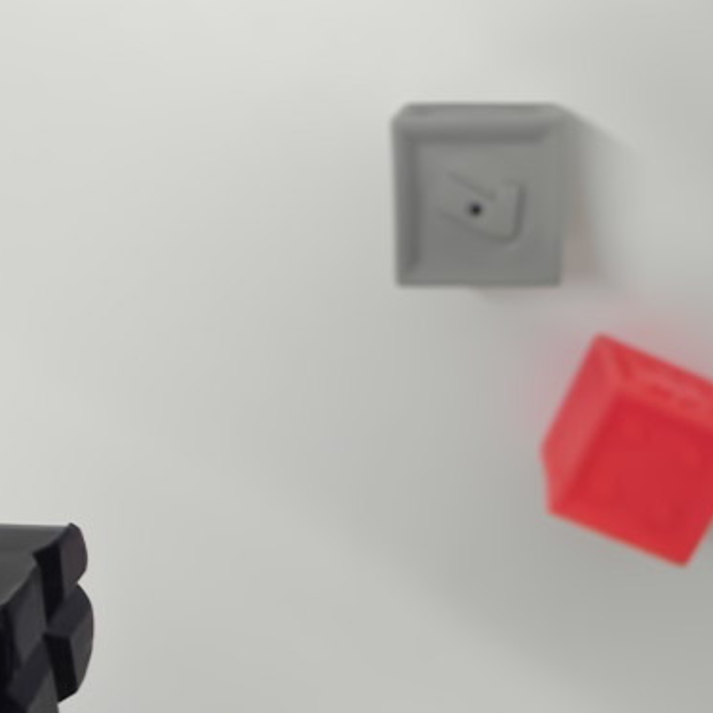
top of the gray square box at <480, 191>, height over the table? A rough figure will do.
54 mm
